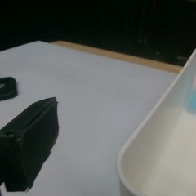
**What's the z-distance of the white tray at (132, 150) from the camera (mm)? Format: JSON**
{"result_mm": 123}

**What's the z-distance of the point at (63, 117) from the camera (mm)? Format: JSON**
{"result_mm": 294}

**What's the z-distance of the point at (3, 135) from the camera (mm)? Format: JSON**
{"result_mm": 64}

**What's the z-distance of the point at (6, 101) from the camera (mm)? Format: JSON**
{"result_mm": 343}

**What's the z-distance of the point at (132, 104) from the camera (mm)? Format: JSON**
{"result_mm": 312}

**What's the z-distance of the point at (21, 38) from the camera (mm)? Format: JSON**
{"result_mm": 1235}

